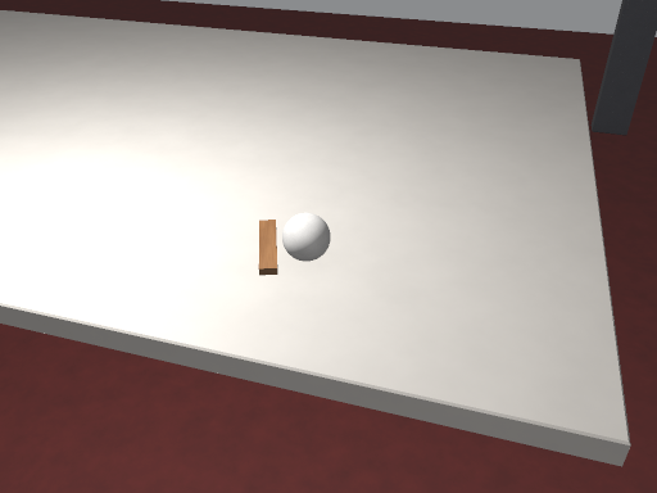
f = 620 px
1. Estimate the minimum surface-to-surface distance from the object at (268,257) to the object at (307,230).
About 11 mm.
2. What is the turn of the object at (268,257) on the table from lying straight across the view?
About 85°.
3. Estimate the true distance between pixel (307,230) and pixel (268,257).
About 59 mm.
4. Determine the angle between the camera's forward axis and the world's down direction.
About 57°.
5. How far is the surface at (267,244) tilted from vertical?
About 90°.
